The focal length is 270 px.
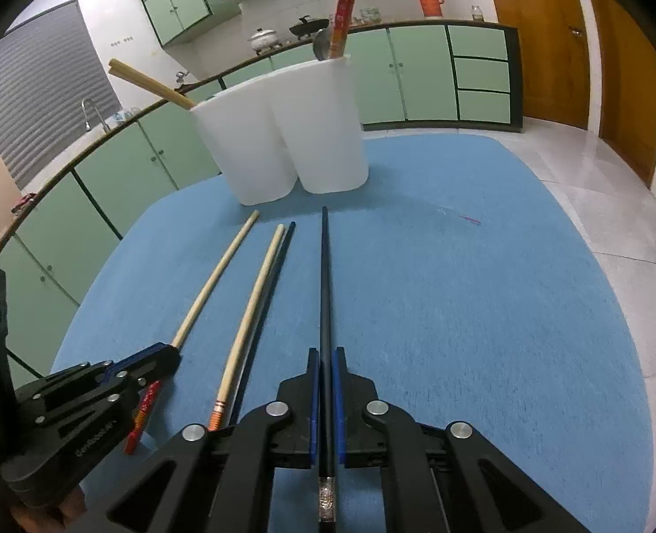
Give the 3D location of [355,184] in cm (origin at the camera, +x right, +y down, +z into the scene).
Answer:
(2.6, -7.6, 24.3)

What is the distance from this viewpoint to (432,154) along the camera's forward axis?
26.6cm

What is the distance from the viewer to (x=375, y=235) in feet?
0.633

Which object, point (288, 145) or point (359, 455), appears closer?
point (359, 455)

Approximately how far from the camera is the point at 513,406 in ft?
0.296

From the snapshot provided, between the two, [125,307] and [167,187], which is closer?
[125,307]

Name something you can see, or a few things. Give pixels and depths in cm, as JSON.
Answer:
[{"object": "black chopstick", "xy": [325, 286], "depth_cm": 16.5}]

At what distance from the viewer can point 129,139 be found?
1090mm

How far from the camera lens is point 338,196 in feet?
0.801

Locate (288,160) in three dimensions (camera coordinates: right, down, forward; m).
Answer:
(-0.038, -0.103, 0.247)

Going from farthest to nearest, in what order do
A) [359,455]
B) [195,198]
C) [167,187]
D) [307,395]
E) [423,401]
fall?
[167,187], [195,198], [423,401], [307,395], [359,455]

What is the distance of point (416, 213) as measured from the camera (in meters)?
0.199

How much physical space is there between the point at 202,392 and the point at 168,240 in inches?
8.70

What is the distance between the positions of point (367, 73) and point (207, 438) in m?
1.950

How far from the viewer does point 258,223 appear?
0.248m

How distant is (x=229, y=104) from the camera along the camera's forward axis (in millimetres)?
186

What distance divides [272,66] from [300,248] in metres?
2.002

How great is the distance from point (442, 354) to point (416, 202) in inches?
5.19
